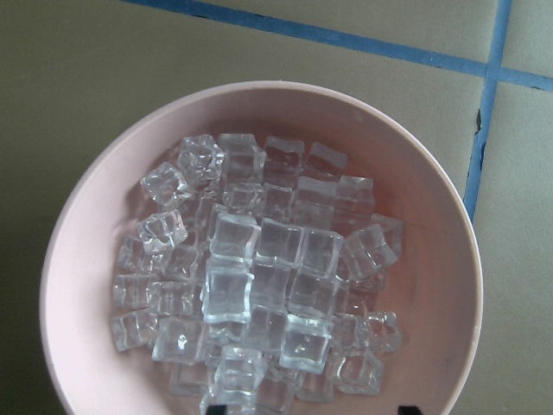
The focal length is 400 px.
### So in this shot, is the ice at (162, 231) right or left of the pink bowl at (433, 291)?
left

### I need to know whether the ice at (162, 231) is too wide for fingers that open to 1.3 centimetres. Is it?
yes

